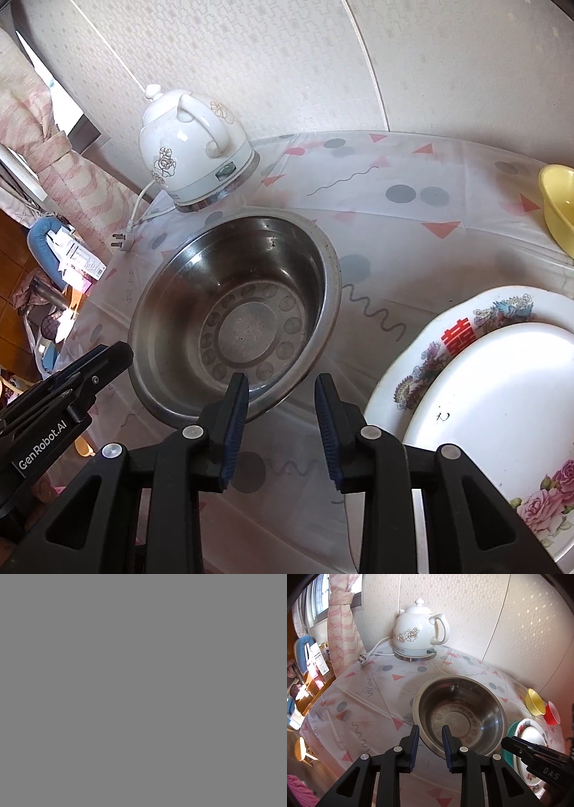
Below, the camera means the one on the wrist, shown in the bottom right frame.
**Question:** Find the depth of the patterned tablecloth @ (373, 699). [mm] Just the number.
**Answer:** 223

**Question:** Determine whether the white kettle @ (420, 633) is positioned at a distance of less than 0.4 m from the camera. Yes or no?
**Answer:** Yes

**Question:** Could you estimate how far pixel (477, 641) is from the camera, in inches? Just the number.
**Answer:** 14.1

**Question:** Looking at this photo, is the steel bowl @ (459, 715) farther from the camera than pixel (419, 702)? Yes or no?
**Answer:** Yes

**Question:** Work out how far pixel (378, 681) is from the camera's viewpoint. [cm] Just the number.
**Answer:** 25.7

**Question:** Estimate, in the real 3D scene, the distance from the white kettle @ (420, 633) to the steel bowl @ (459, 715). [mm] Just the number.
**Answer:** 234

